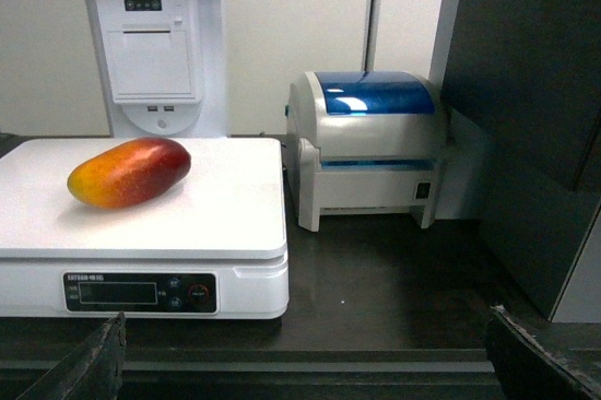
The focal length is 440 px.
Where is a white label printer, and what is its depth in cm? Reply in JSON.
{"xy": [366, 130], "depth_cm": 49.7}
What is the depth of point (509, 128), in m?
0.368
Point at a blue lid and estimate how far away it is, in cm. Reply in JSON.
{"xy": [358, 100], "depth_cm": 50.2}
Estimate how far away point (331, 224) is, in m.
0.578
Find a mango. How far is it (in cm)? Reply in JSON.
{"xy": [131, 174], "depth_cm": 40.4}
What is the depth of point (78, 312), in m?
0.383
